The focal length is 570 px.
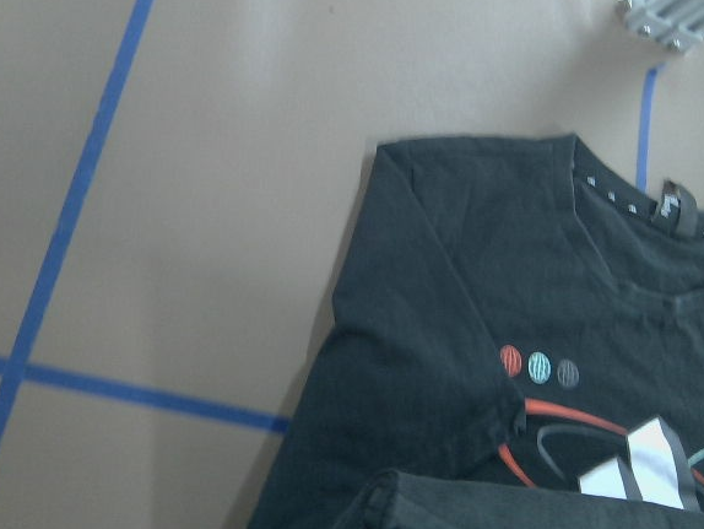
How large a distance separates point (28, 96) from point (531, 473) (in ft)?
1.302

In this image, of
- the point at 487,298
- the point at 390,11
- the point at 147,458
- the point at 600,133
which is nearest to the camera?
the point at 147,458

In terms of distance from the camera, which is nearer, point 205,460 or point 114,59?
point 205,460

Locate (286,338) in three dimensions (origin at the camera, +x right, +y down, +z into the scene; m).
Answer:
(-0.041, 0.046, 0.353)

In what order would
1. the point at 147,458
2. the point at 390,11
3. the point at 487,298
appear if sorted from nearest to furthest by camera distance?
the point at 147,458, the point at 487,298, the point at 390,11

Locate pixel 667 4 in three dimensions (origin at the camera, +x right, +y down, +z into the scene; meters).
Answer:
(0.251, -0.207, 0.456)

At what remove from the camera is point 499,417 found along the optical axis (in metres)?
0.386

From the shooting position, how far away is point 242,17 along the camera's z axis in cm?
38.6

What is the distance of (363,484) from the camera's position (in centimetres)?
34.5

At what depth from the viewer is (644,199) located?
0.458 m

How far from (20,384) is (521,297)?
12.61 inches

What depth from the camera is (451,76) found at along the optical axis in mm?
430

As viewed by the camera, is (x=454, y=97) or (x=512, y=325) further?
(x=454, y=97)

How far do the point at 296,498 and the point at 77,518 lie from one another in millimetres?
118

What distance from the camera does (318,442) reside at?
1.112 ft

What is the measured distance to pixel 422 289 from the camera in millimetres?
376

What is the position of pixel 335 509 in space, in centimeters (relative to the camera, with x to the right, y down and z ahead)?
(-1.0, 14.5, 33.7)

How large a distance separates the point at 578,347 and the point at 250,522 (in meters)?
0.254

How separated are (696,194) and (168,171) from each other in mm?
421

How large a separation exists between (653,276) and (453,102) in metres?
0.206

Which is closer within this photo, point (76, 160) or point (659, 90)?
point (76, 160)

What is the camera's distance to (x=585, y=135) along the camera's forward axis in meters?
0.458

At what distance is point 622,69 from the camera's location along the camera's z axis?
0.483 meters
